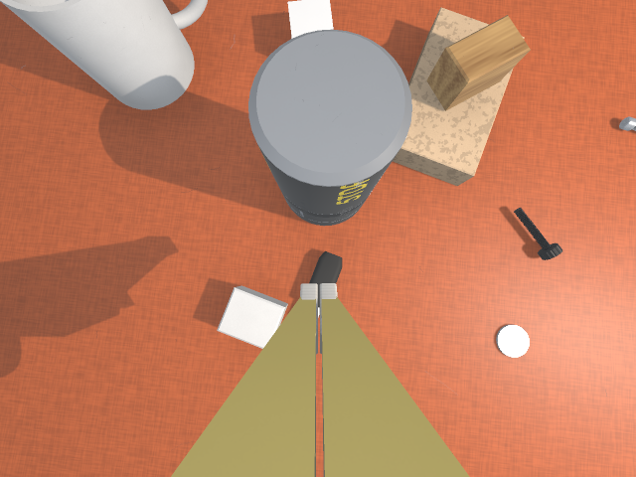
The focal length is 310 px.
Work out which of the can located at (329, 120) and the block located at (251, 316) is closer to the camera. The can.
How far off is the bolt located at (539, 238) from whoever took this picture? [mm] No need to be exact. 227 mm.
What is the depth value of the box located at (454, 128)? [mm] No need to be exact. 216 mm.
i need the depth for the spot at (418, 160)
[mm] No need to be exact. 223 mm.
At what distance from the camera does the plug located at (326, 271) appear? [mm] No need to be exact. 222 mm.
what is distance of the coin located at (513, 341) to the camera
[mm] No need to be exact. 227 mm.
